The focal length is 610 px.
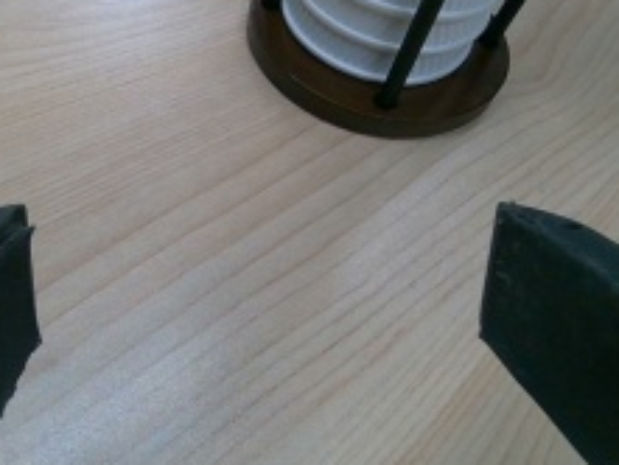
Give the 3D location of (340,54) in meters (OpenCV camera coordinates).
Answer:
(0.011, -0.066, 0.227)

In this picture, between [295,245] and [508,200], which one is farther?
[508,200]

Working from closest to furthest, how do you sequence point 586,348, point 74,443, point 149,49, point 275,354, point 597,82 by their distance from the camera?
point 586,348 < point 74,443 < point 275,354 < point 149,49 < point 597,82

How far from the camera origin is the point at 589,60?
292 millimetres

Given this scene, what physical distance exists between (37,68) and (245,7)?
9.4cm

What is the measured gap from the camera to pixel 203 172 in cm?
20.6

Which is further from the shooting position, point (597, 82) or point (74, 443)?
point (597, 82)

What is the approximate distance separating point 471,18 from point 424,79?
27 mm

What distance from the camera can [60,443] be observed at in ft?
0.491

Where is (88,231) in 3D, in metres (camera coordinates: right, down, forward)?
(-0.069, 0.000, 0.183)

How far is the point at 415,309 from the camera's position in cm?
19.9

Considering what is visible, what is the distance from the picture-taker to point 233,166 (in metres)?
0.210

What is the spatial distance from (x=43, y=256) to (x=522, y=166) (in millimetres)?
177

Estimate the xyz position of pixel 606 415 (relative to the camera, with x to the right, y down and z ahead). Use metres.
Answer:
(0.035, 0.022, 0.081)

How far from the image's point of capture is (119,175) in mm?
197

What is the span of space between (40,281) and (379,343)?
103mm

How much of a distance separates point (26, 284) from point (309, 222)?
4.93 inches

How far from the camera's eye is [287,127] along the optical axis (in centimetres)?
22.6

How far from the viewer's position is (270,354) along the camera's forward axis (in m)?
0.178

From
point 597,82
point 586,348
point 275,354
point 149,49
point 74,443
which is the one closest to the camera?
point 586,348

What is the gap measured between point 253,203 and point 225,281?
0.103 feet

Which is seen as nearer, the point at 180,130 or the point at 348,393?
the point at 348,393

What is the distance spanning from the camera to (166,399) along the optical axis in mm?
163
